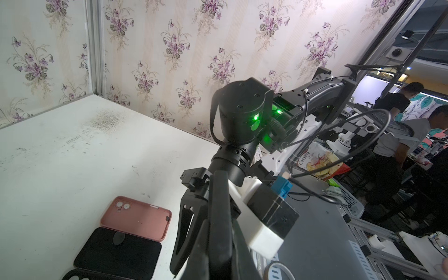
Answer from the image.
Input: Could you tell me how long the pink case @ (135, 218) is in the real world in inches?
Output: Maybe 6.0 inches.
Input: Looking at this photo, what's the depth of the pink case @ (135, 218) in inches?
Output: It's 15.3 inches away.
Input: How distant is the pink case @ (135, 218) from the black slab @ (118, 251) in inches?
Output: approx 2.9 inches
